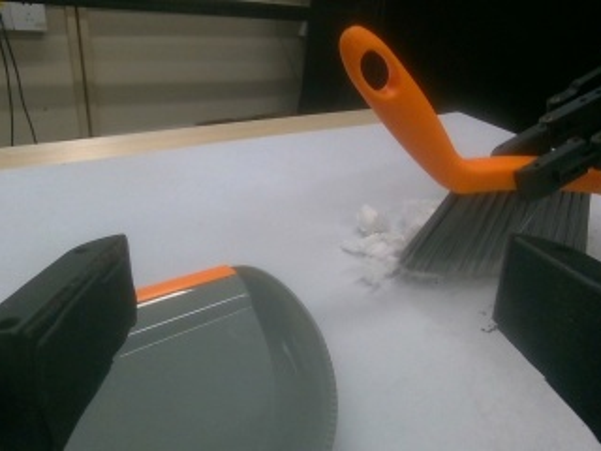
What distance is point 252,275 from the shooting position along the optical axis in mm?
238

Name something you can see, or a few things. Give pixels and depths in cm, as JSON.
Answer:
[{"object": "grey dustpan", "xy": [224, 374], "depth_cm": 19.0}]

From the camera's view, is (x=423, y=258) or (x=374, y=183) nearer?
(x=423, y=258)

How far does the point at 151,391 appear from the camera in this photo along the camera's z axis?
0.176 metres

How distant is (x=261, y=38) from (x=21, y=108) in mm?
929

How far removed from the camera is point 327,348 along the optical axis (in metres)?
0.217

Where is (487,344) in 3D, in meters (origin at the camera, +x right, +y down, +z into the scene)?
(0.107, 0.068, 0.239)

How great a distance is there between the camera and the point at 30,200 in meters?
0.288

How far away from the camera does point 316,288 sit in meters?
0.258

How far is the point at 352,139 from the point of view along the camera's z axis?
50.1 cm

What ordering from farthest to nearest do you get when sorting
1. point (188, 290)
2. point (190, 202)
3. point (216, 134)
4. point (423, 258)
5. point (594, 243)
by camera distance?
point (216, 134) > point (594, 243) > point (190, 202) > point (423, 258) > point (188, 290)

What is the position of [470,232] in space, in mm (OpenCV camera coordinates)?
(109, 4, 270)

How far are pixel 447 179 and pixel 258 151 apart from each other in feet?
0.769

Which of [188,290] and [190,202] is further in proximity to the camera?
[190,202]

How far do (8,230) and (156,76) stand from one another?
1.361 meters

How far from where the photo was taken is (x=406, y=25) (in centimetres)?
136.2

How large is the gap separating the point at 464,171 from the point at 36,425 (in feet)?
0.758

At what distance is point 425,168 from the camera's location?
0.237 meters
